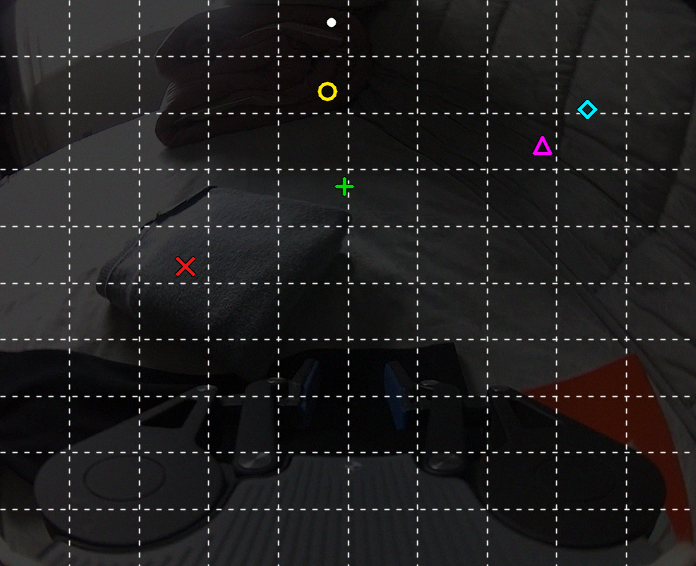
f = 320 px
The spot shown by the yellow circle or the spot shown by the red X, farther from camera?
the spot shown by the yellow circle
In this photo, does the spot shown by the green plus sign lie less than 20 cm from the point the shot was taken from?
no
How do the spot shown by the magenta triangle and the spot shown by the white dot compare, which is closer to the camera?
the spot shown by the magenta triangle
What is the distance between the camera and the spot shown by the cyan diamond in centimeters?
22.4 cm
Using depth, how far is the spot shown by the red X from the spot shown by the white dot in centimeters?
66.4 cm
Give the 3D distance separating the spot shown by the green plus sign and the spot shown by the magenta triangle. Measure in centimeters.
22.5 cm
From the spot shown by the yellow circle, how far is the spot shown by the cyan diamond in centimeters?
55.8 cm
